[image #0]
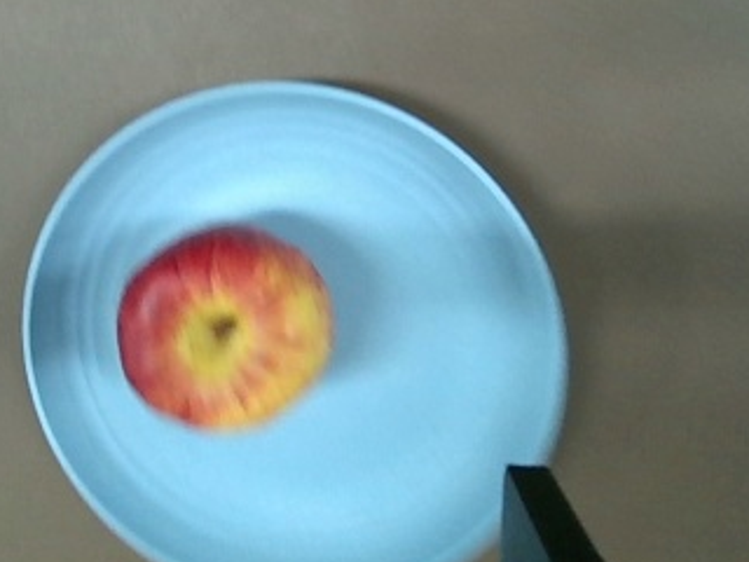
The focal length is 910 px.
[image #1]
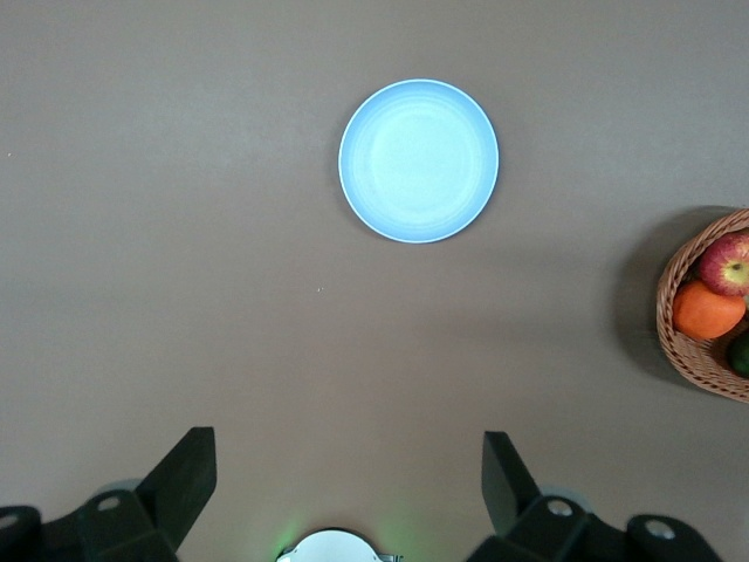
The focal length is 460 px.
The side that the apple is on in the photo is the right.
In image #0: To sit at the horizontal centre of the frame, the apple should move right.
